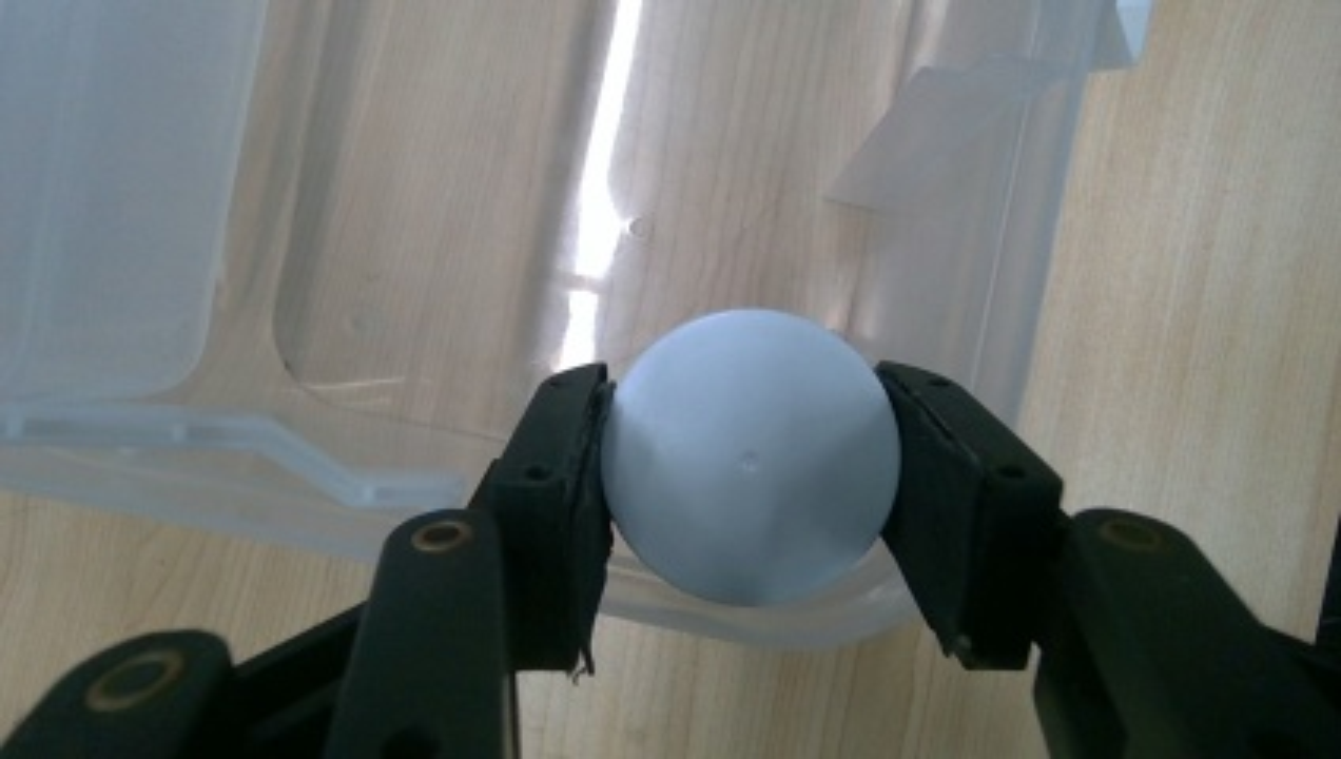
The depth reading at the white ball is 3.3 in.
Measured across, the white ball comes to 1.5 in.
